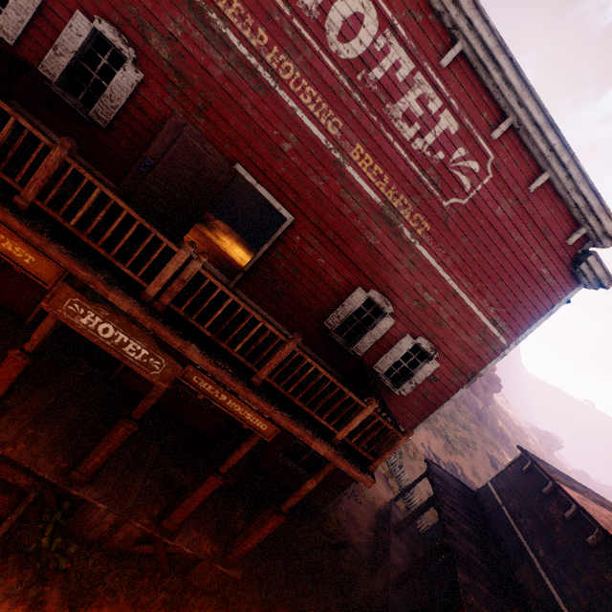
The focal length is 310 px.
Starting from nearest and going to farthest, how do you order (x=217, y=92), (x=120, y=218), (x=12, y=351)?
1. (x=120, y=218)
2. (x=12, y=351)
3. (x=217, y=92)

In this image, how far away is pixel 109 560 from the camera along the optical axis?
19.5 ft

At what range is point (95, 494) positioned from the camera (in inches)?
227

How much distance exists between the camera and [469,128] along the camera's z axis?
7156 mm

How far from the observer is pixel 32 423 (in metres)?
5.91

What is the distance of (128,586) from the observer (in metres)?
5.93

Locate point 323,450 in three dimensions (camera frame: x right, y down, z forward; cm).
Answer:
(31, 257, 543)

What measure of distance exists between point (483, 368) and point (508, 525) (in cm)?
673

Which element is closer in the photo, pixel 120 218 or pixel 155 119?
pixel 120 218

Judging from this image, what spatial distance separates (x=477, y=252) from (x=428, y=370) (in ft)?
11.5

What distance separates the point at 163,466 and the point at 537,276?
10.9 metres

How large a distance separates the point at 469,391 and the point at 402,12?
53.1m

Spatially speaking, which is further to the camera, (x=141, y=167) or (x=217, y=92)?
(x=217, y=92)

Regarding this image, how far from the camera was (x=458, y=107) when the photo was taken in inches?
276

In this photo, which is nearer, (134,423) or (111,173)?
(134,423)

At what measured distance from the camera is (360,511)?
1419cm

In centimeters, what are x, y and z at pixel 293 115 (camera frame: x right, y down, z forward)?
(-28, -420, 673)

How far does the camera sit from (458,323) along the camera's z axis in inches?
339

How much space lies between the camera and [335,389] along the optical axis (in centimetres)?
529

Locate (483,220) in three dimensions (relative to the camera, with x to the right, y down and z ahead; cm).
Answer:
(454, -219, 783)

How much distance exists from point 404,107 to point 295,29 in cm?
279

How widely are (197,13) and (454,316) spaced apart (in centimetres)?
912

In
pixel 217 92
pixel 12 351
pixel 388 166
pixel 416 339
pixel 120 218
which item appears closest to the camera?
pixel 120 218
